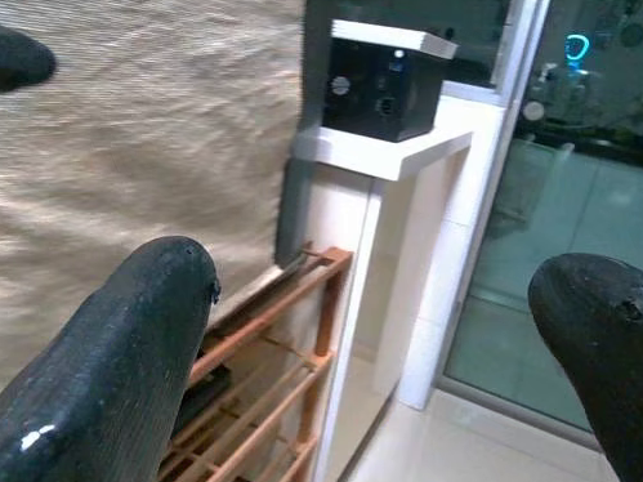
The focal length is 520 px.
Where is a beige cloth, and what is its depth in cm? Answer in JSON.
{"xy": [159, 133], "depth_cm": 34.9}
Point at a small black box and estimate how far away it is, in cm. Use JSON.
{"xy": [384, 85], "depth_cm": 75.7}
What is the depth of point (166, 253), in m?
0.086
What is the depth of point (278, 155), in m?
0.505
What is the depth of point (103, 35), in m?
0.295
